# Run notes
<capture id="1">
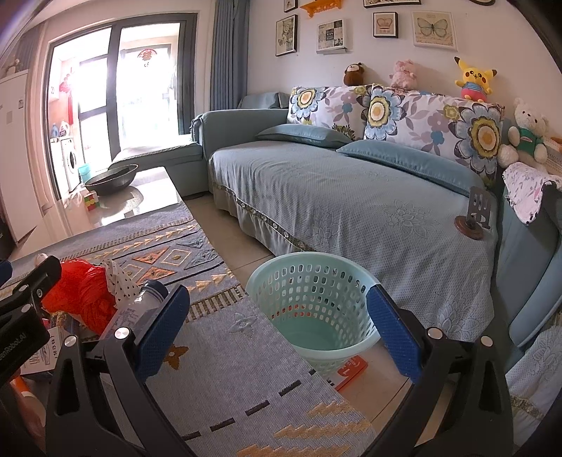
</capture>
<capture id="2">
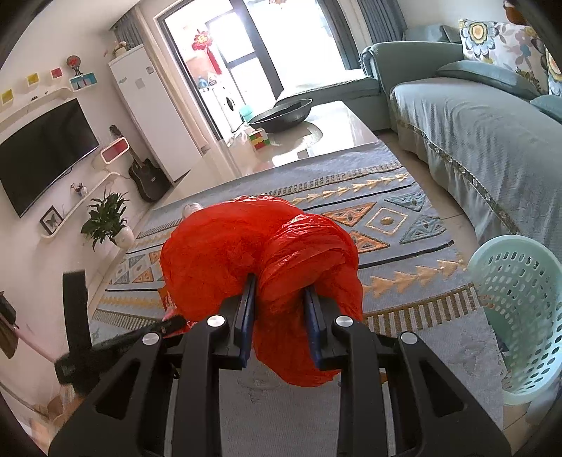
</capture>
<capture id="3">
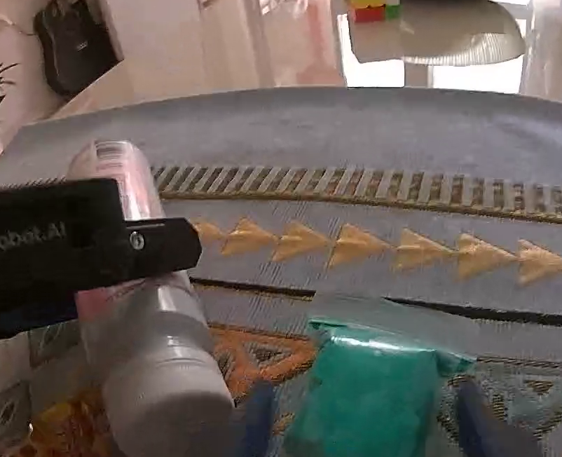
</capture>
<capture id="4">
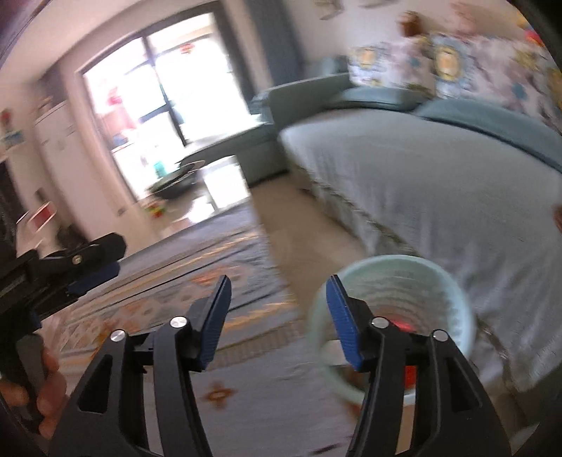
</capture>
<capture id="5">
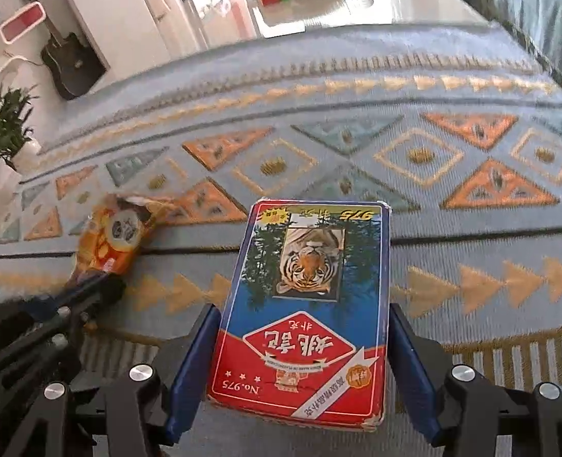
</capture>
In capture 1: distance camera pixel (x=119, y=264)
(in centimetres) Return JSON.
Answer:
{"estimate_cm": 33.3}
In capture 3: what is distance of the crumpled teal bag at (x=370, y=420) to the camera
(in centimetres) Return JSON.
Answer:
{"estimate_cm": 10.2}
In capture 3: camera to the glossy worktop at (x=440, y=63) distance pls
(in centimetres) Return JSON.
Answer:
{"estimate_cm": 32.9}
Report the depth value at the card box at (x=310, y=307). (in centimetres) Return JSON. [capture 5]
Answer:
{"estimate_cm": 10.5}
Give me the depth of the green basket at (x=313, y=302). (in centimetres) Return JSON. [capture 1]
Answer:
{"estimate_cm": 53.7}
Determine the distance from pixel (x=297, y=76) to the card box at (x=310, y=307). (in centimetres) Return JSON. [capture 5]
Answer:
{"estimate_cm": 25.1}
